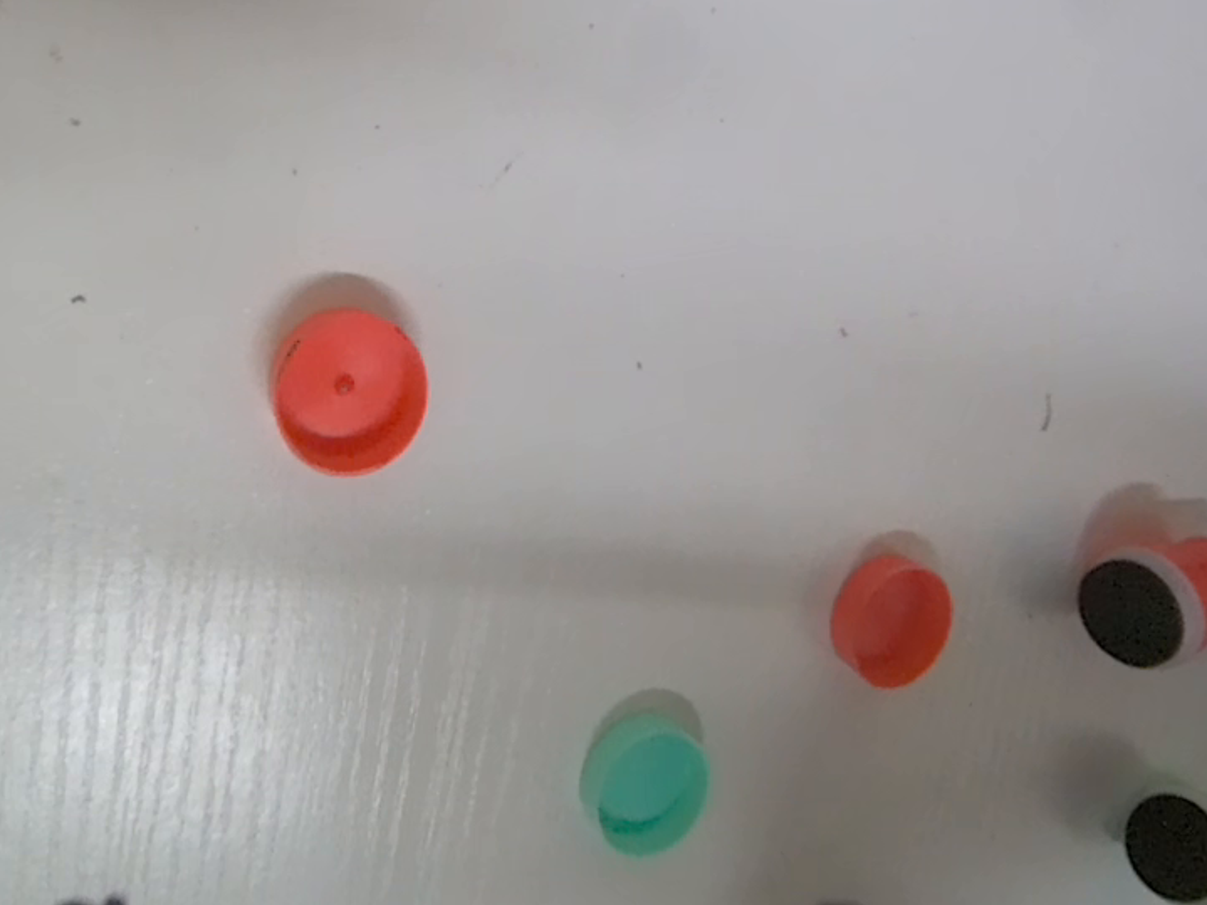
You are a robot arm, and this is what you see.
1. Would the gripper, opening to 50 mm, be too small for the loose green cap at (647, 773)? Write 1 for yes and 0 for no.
0
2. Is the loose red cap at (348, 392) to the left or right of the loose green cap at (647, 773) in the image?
Left
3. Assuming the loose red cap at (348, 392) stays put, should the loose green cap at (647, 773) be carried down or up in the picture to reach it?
Up
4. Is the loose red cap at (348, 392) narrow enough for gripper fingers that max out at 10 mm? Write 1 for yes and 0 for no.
0
